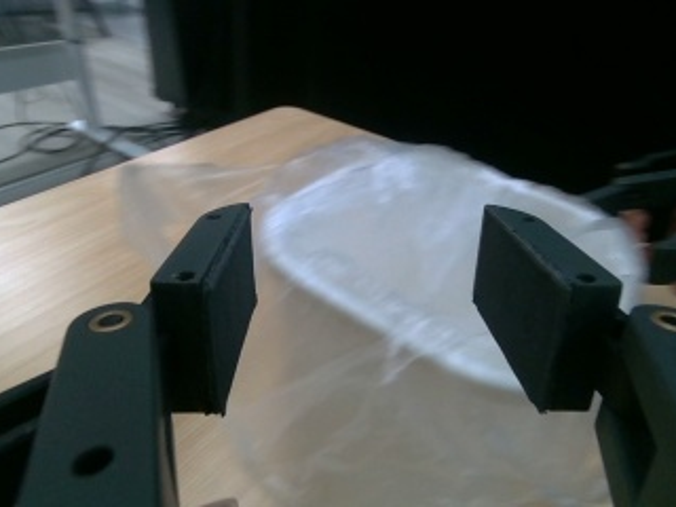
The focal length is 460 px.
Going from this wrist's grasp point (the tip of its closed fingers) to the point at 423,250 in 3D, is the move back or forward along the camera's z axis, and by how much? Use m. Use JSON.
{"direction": "forward", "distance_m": 0.095}

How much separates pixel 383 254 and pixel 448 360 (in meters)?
0.076

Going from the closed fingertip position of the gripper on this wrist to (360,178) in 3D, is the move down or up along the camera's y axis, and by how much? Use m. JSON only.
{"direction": "up", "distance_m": 0.028}

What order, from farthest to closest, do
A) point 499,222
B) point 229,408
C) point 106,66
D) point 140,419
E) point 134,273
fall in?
point 106,66 → point 134,273 → point 229,408 → point 499,222 → point 140,419

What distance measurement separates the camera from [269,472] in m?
0.252

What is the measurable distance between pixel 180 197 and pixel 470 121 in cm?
98.6

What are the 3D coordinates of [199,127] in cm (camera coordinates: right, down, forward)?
(-58.3, -53.0, 193.0)

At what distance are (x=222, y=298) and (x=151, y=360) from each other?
0.021 m

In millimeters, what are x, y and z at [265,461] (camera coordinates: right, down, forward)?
(-41, 117, 257)

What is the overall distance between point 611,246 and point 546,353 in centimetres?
12.5

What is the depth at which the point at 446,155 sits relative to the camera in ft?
0.722

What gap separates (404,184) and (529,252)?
0.121 meters

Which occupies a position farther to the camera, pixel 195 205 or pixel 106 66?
pixel 106 66

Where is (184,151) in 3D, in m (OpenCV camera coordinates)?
(-0.189, -0.127, 0.565)

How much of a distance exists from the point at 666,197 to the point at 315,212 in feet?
0.777

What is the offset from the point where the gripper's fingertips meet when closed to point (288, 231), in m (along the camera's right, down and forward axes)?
(-0.024, -0.004, 0.064)

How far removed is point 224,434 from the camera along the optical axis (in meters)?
0.270

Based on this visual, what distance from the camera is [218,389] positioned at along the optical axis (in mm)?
81

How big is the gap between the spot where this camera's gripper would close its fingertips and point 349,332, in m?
0.047

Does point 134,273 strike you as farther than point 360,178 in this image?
Yes

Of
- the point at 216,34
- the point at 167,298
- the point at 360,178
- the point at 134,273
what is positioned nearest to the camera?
the point at 167,298

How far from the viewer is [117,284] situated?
1.192 feet

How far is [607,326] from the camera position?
7.8 cm

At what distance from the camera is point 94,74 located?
2.530m

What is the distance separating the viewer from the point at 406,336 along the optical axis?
13.1cm

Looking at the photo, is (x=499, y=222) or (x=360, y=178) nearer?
(x=499, y=222)

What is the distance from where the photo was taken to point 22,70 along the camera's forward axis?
1.584m
